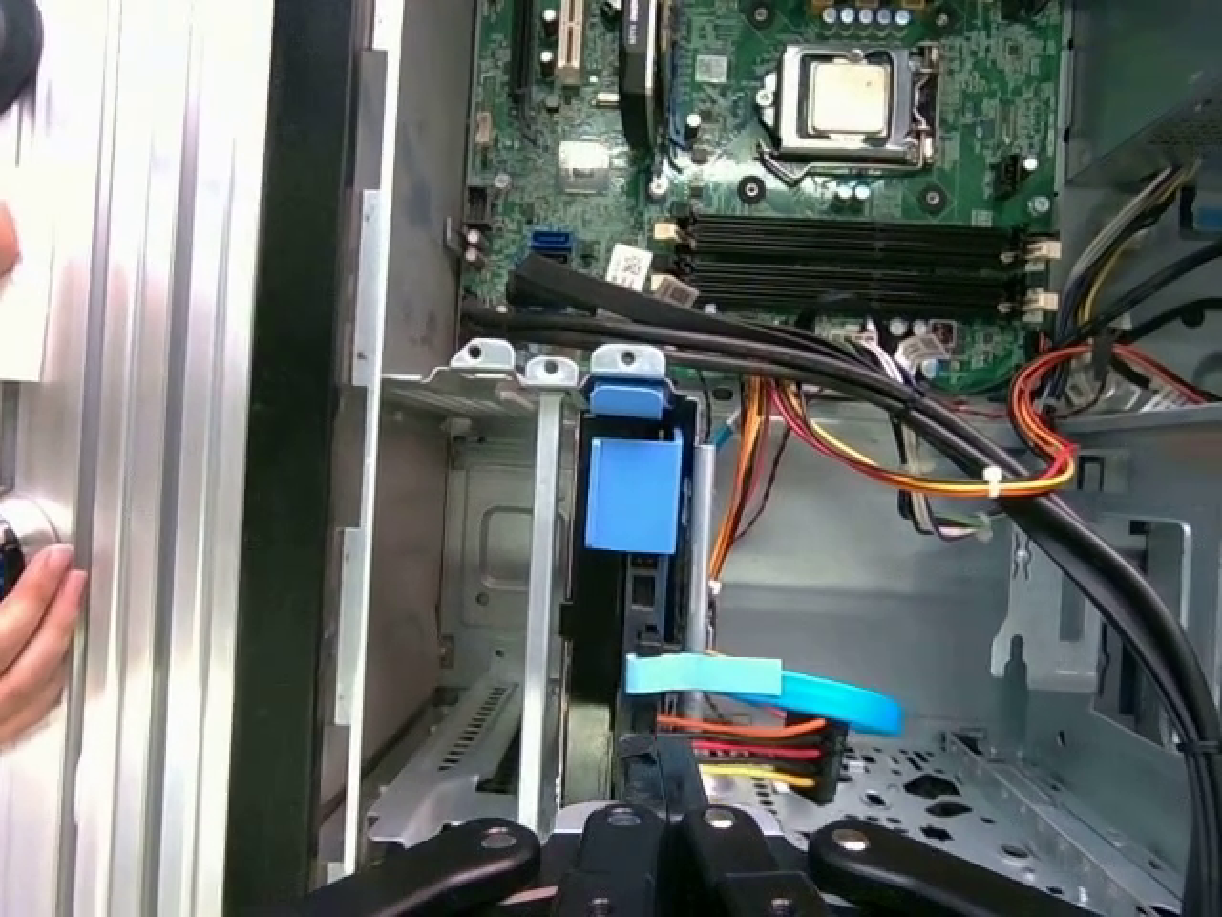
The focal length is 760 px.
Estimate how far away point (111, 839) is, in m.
0.342
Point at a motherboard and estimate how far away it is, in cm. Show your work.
Pixel: (833, 167)
Endpoints: (469, 177), (1055, 198)
Apparent size = √((1055 - 469)² + (198 - 177)²) = 586 px
Real size ≈ 24.4 cm
Distance from the camera = focal length × real size / apparent size = 760 × 24.4 / 586 = 31.6 cm
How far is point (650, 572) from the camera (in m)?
0.180
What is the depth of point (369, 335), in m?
0.168
